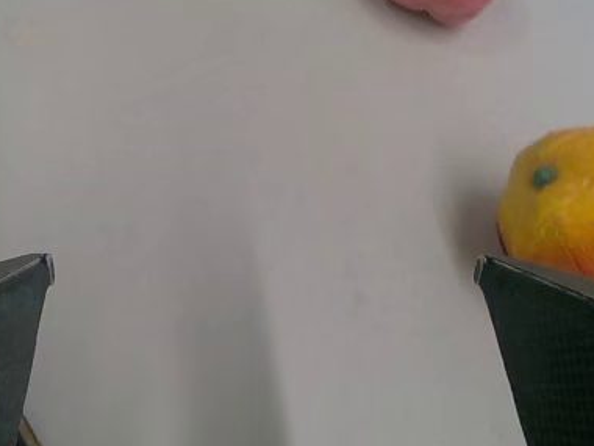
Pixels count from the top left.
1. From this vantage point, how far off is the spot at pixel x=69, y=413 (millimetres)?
Around 143 millimetres.
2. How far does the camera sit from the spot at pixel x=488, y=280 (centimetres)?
Around 10.9 centimetres.
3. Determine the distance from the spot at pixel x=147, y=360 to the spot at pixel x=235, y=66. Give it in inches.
Around 4.6 inches.
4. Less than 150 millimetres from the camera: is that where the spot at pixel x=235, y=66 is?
No.
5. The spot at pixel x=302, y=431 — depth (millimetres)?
Around 159 millimetres.
